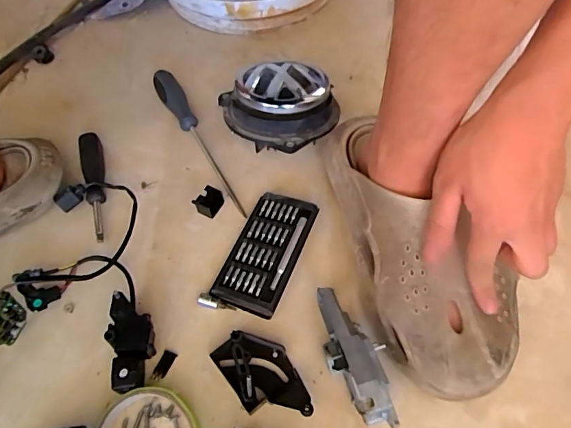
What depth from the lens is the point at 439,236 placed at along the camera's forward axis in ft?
1.048

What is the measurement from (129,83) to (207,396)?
1.418 feet

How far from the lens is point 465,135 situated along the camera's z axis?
299 mm

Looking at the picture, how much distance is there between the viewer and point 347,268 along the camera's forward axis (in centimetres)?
42.5

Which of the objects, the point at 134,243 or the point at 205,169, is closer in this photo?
the point at 134,243

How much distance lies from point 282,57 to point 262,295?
372 millimetres

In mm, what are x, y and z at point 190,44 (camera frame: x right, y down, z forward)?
(-141, -253, 620)

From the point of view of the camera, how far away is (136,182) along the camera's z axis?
0.483m

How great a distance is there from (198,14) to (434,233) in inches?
19.63

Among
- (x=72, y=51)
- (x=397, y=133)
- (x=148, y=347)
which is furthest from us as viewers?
(x=72, y=51)

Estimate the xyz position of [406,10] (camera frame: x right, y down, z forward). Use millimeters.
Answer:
(69, -117, 242)

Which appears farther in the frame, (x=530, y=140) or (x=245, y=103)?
(x=245, y=103)

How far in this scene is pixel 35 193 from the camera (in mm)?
432

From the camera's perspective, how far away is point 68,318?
0.399 meters

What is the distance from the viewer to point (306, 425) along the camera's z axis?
34.7cm

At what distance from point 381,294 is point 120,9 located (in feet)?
1.960

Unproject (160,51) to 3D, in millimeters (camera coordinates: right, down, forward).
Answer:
(-182, -237, 604)

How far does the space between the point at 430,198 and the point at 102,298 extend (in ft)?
1.029

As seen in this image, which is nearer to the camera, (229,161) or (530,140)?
(530,140)

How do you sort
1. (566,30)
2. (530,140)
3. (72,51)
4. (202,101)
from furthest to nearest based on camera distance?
(72,51), (202,101), (530,140), (566,30)

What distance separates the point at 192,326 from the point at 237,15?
1.434 feet

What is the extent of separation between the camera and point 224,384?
0.363m

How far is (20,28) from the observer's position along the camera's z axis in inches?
25.73
